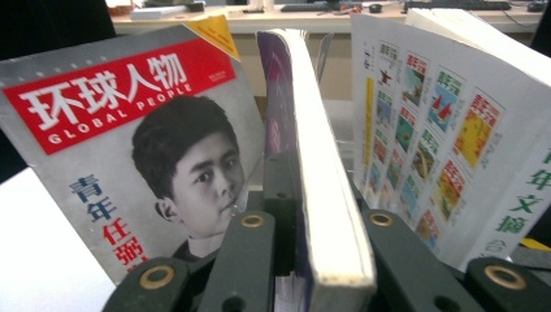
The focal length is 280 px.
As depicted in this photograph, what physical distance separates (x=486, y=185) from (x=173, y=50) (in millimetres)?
256

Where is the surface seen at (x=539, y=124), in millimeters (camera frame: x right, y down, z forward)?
(87, -11, 92)

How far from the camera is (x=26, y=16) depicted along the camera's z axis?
3.842ft

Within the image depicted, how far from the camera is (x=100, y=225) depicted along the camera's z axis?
0.214m

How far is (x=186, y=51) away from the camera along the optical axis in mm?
267

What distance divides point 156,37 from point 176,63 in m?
0.026

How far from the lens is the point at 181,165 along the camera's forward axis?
260 millimetres

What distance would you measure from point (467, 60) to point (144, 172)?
235mm

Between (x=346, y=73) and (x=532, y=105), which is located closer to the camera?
(x=532, y=105)

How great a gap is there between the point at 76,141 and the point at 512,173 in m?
0.257

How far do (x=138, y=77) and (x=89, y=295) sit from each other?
0.264m

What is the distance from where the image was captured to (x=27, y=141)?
188 mm

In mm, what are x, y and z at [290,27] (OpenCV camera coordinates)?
(72, -622, 1361)

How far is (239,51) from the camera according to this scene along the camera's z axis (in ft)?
4.907

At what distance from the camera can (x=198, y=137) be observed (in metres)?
0.273

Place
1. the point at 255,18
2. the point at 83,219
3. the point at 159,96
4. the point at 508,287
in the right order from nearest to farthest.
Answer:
the point at 508,287 < the point at 83,219 < the point at 159,96 < the point at 255,18

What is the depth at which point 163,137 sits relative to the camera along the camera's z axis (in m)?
0.251

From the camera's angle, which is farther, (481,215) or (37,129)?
(37,129)

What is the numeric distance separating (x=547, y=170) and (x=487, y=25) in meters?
0.115

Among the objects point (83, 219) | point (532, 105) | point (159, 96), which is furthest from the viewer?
point (159, 96)

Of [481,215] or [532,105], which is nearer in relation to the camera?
[532,105]

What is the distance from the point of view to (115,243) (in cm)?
22.0

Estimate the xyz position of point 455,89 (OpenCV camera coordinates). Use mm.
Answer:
(92, -35, 143)
